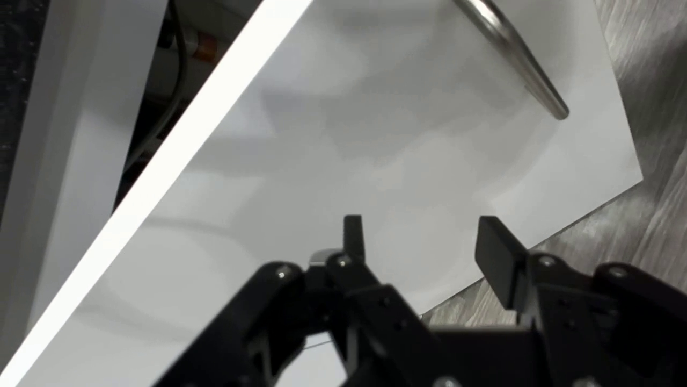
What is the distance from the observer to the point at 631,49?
2.440 ft

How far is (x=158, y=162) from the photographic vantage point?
154 mm

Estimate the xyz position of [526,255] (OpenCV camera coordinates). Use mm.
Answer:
(59, 20, 130)

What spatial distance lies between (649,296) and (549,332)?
42 mm

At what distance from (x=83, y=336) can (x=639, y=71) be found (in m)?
0.92

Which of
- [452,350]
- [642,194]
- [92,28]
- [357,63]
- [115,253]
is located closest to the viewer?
[452,350]

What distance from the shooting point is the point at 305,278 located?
123 millimetres

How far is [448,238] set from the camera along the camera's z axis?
0.41 meters

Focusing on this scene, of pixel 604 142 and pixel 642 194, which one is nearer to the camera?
pixel 604 142

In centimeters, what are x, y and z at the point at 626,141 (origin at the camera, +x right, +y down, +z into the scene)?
(27.5, -5.3, 38.7)

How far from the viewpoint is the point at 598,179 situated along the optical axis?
1.593 feet

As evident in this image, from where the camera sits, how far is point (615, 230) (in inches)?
29.04

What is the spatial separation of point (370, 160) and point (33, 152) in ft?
0.72

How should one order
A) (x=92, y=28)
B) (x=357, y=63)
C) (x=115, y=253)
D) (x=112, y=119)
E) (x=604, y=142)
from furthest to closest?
1. (x=604, y=142)
2. (x=112, y=119)
3. (x=92, y=28)
4. (x=115, y=253)
5. (x=357, y=63)

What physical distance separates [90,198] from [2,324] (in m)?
0.10

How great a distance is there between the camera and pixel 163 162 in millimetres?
152

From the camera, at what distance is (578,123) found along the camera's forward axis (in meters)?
0.28

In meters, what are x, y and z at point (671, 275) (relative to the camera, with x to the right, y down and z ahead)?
(0.565, 0.140, 0.686)

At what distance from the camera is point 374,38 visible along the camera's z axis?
132 millimetres

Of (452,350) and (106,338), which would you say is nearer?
(452,350)

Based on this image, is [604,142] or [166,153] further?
[604,142]

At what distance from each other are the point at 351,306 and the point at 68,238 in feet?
0.96

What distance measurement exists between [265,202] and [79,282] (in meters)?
0.10
